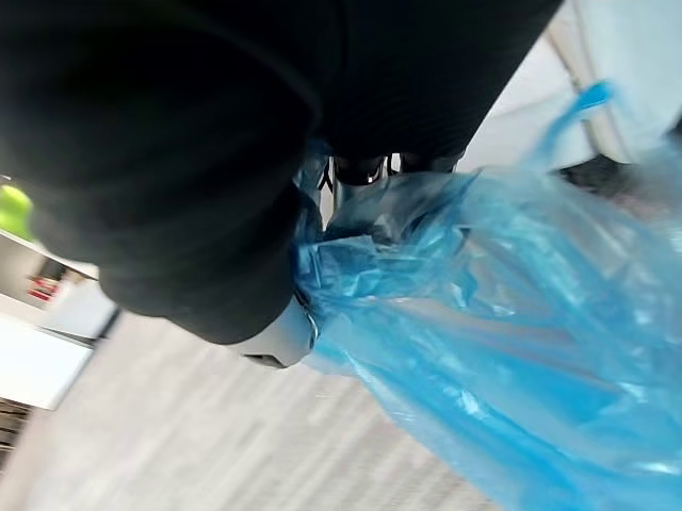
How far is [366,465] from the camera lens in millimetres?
650

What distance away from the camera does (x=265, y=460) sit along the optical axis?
0.85m

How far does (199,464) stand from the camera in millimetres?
1039

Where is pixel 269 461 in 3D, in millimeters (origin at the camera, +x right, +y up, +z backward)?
(-166, -508, -841)

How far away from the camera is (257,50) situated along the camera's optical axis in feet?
0.15

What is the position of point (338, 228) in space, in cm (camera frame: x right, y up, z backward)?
(0.2, 1.4, -11.3)

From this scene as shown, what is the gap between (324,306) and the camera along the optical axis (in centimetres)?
11.3

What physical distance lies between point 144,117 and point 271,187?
23 mm

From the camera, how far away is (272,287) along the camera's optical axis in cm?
8.2

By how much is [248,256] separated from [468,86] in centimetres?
5.5

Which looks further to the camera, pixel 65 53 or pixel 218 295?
pixel 218 295

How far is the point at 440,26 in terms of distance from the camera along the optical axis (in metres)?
0.05

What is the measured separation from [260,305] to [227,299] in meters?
0.01

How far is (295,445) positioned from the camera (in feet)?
2.63

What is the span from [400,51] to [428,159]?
0.152ft

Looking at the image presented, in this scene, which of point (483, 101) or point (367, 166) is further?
point (367, 166)

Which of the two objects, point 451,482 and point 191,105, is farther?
point 451,482

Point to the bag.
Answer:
[512,352]
